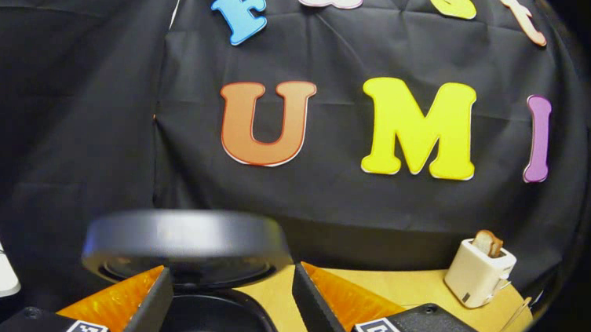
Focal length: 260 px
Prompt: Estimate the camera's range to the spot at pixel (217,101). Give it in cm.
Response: The spot at pixel (217,101) lies at roughly 77.2 centimeters from the camera.

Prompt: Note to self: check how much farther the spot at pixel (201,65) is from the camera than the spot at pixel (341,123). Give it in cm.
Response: From the camera, the spot at pixel (201,65) is more distant than the spot at pixel (341,123) by 11.2 centimeters.

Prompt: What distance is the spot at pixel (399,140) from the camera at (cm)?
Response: In this image, the depth of the spot at pixel (399,140) is roughly 60.7 centimeters.

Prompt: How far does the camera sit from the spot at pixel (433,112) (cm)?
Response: The distance between the camera and the spot at pixel (433,112) comes out to 56.3 centimeters.

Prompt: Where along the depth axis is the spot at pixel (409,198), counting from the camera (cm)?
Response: The estimated depth of the spot at pixel (409,198) from the camera is 61.2 centimeters.

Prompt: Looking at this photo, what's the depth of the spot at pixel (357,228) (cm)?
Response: From the lens, the spot at pixel (357,228) is about 65.2 centimeters away.

